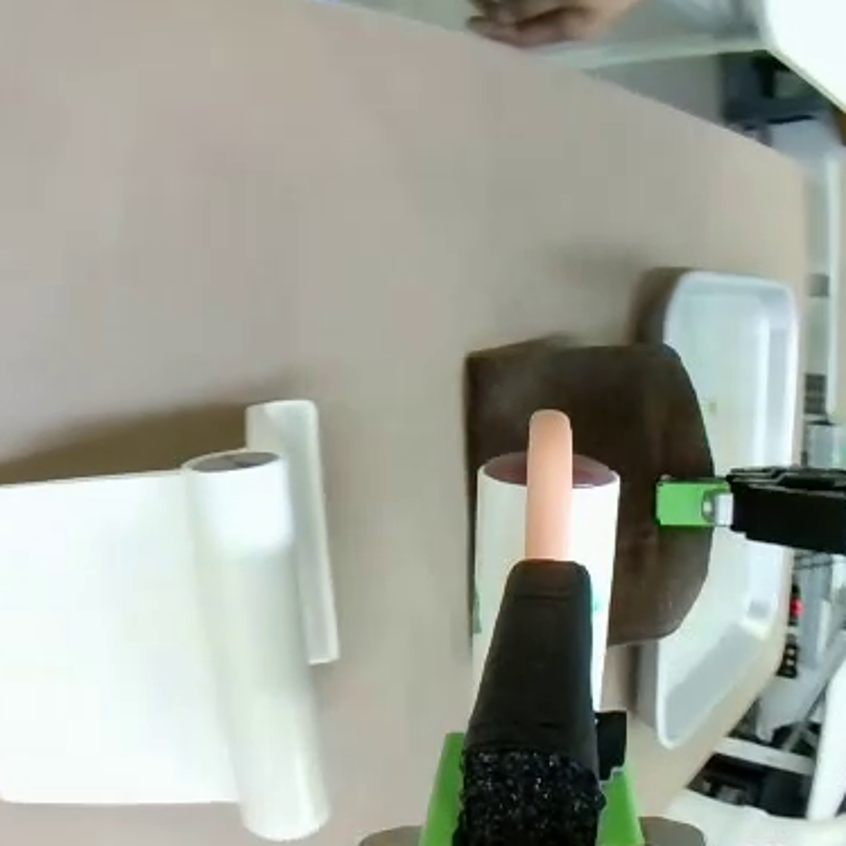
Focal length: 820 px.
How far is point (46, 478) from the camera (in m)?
0.234
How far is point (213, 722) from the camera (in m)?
0.221
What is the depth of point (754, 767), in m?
2.386
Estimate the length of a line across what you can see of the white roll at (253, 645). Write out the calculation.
Actual span ≈ 2.4 cm
Edge pixels: (212, 651), (304, 639)
Span in pixels = √((304 - 212)² + (651 - 639)²) = 93 px
